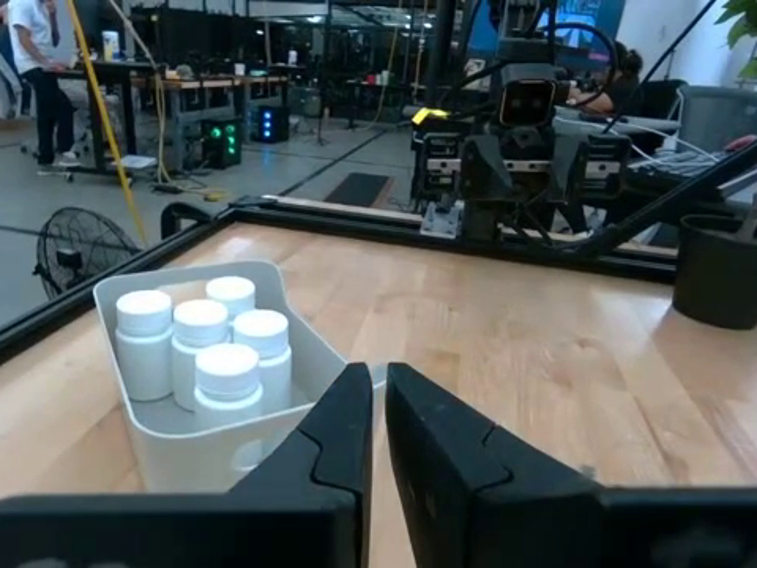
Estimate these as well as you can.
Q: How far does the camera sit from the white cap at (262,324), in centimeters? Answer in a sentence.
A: The camera's distance to the white cap at (262,324) comes out to 33.9 cm.
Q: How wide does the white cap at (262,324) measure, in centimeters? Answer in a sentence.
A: To grasp the white cap at (262,324), the gripper must open about 3.5 cm.
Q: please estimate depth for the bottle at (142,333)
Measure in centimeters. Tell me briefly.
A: The bottle at (142,333) sits 34.4 cm from the camera.
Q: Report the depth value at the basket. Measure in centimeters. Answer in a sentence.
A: The basket has a depth from the camera of 22.5 cm.
